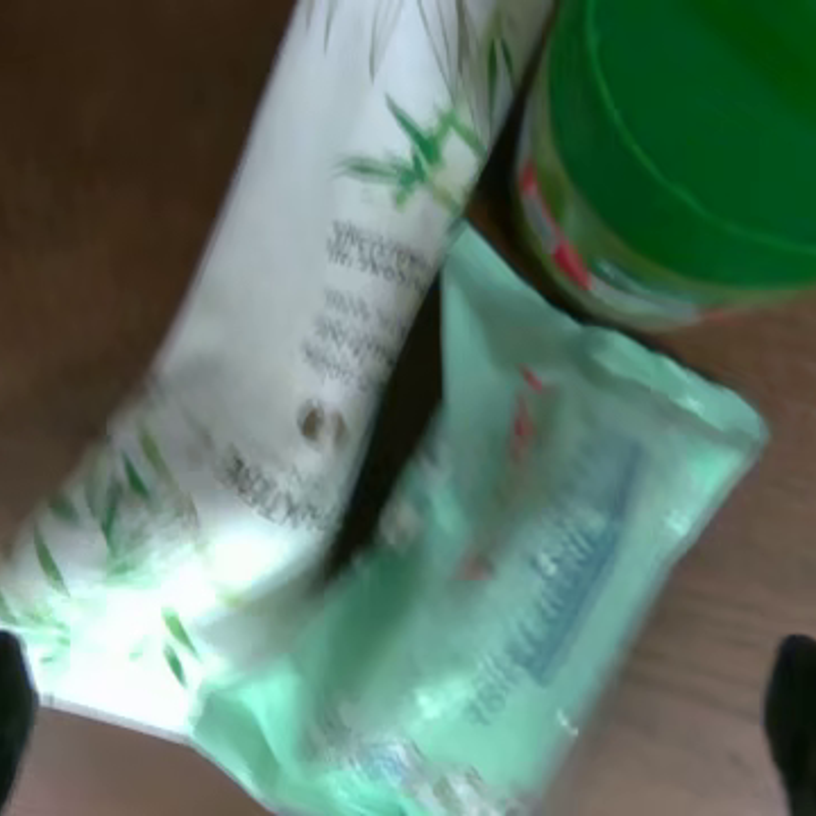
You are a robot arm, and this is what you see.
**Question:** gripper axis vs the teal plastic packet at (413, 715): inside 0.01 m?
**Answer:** no

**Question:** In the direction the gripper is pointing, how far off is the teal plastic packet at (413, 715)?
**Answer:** 0.9 in

